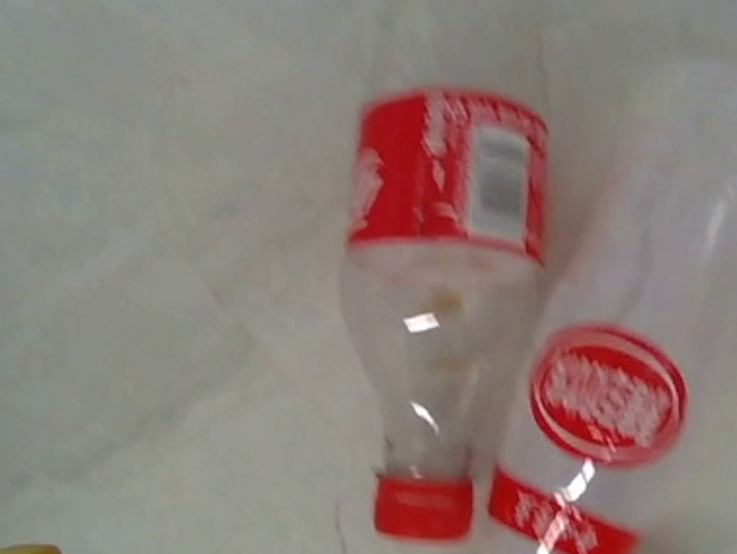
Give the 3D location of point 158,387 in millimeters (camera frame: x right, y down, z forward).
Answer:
(-78, 41, 294)

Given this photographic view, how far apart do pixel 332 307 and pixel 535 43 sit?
124 millimetres

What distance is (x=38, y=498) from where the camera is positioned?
0.297 meters

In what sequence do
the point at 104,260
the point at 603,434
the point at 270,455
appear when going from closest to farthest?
the point at 603,434 < the point at 270,455 < the point at 104,260

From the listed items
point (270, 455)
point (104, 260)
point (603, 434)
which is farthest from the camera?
point (104, 260)

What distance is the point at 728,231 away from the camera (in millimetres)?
199

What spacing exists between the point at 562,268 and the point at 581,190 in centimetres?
2.9

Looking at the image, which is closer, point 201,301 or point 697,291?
point 697,291

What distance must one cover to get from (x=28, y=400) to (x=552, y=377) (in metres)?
0.209

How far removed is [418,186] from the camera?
218 mm

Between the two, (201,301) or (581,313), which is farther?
(201,301)

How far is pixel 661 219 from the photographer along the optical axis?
20.4cm

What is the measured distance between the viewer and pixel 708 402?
0.241 metres

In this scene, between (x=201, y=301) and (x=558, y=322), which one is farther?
(x=201, y=301)

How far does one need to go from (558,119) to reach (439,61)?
0.170 ft

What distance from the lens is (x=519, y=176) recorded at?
0.224 meters

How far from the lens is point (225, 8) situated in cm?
32.4

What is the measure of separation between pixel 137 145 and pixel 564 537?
8.86 inches

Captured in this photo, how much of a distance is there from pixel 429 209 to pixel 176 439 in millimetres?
138

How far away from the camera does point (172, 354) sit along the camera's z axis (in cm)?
29.6

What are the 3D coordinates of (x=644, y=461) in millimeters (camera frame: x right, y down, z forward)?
(73, 49, 196)

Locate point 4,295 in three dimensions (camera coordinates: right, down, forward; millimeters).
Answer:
(-146, 8, 321)

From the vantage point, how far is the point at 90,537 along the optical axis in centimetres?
28.8
